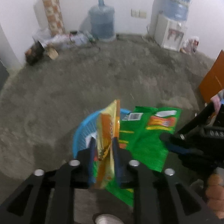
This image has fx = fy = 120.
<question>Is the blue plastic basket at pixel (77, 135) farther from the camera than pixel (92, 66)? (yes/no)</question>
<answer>no</answer>
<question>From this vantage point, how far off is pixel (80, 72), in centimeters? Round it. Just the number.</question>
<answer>76</answer>
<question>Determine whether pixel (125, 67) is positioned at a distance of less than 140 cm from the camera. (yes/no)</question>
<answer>yes</answer>
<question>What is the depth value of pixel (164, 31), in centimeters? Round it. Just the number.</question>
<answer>86</answer>
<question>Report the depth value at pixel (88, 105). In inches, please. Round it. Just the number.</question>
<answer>25</answer>
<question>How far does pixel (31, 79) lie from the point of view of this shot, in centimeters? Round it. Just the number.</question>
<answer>74</answer>
